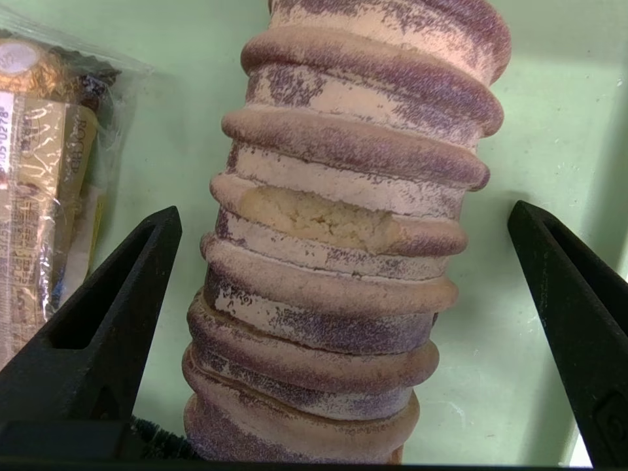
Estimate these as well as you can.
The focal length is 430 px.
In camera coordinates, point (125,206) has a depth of 0.147 m.
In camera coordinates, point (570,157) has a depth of 0.125 m.
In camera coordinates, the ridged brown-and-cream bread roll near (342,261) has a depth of 0.095 m.
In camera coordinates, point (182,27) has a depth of 0.134 m.
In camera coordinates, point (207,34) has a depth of 0.133 m.
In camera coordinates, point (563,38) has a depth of 0.119 m.
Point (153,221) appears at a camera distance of 0.116 m.
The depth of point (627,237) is 0.121 m.
